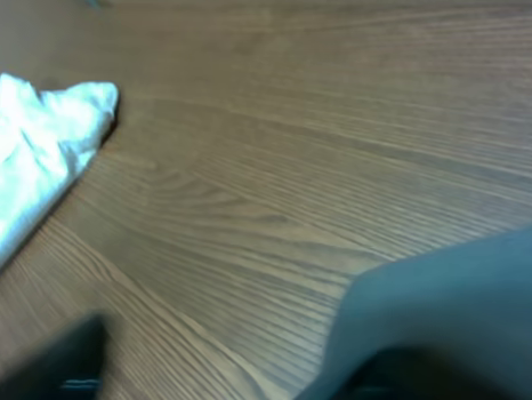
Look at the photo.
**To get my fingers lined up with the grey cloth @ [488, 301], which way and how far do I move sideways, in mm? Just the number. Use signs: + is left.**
-166

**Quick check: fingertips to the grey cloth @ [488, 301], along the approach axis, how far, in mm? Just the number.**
114

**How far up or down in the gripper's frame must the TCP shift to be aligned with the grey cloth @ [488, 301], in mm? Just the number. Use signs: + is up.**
-89

